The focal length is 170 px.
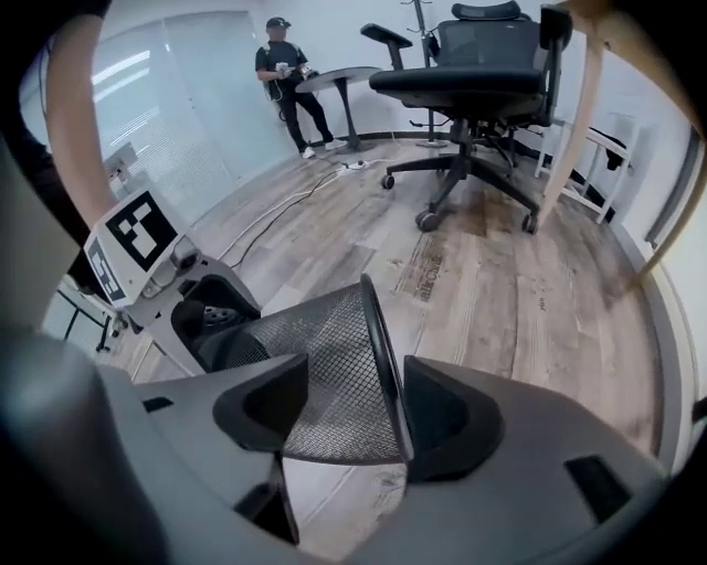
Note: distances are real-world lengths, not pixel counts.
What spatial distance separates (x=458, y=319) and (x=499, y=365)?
12.7cm

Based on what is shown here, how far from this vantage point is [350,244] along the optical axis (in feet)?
1.781

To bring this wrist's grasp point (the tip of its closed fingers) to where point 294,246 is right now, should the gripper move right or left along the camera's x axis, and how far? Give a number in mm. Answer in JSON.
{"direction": "left", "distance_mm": 209}

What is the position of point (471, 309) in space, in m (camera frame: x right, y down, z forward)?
(0.264, 0.067, 0.325)

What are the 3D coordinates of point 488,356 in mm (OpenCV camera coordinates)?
(267, 152, 257)

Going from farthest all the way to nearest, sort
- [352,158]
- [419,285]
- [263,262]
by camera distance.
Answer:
[352,158] → [263,262] → [419,285]

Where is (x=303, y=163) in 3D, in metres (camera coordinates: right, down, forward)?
(-0.517, -1.220, 1.520)

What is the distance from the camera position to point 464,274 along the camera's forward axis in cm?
38.4

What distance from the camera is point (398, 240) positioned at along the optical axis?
51.1 cm

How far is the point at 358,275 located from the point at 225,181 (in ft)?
6.813

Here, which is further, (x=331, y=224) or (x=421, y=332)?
(x=331, y=224)

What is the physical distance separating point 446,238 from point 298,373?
1.771 feet

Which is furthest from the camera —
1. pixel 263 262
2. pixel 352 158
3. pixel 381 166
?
pixel 352 158

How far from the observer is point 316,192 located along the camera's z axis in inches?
35.15

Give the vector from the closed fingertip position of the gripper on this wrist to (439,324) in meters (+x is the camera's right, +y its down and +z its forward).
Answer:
(0.189, 0.043, 0.217)

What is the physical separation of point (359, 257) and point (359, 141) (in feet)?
5.510

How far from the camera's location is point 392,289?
0.403 m

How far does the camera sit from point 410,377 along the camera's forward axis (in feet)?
0.252

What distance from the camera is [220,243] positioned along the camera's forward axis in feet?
2.592

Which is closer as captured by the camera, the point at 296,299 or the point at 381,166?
the point at 296,299

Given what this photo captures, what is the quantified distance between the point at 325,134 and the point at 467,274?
223.6 centimetres

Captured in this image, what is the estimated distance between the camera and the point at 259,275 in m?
0.543

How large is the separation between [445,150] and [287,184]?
133.0 centimetres

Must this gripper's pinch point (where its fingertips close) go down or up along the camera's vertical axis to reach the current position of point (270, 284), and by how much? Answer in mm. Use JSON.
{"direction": "up", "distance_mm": 39}

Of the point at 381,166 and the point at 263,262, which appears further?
the point at 381,166

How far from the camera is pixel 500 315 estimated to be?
298mm

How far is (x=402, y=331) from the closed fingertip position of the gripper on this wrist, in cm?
26.0
